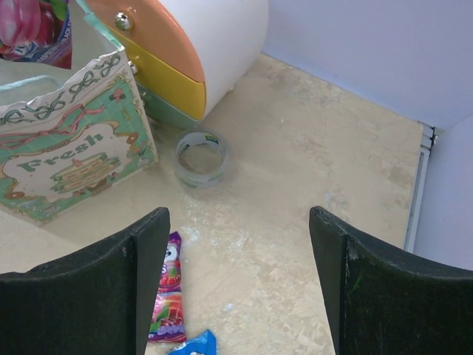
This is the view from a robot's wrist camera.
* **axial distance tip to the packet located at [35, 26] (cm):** 18.8
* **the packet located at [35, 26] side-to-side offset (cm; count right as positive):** -18.4
